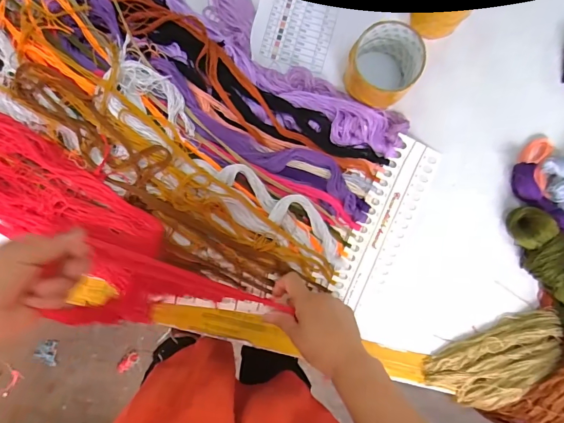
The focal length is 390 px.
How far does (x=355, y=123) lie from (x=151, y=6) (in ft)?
0.976

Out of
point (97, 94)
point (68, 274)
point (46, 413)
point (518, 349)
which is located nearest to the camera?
point (68, 274)

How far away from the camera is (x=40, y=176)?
1.561 feet

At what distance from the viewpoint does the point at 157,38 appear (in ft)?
1.552

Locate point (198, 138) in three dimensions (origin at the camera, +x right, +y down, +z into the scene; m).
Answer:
(-0.102, -0.090, 0.475)

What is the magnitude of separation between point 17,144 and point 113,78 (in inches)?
5.49

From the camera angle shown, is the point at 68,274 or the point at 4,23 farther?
the point at 4,23

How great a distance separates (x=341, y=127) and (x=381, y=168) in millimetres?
78

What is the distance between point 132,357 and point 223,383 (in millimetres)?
790

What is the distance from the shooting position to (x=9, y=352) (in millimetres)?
1166

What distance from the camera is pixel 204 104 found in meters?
0.473

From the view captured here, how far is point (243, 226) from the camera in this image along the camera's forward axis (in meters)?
0.497

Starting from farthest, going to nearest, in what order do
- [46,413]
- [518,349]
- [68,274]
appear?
1. [46,413]
2. [518,349]
3. [68,274]

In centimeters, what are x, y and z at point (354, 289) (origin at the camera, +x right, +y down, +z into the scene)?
(9.9, 10.5, 52.1)

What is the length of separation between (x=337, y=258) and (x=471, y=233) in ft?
0.621

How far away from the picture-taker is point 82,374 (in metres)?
1.178

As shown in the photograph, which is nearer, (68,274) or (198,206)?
(68,274)

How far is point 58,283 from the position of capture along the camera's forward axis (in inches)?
14.50

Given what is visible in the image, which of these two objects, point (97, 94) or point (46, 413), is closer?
point (97, 94)

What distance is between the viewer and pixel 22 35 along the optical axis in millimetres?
457

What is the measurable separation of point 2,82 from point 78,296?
0.279 m

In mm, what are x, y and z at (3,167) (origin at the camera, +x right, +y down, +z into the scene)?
(-352, -55, 487)

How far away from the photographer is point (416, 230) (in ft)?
1.711
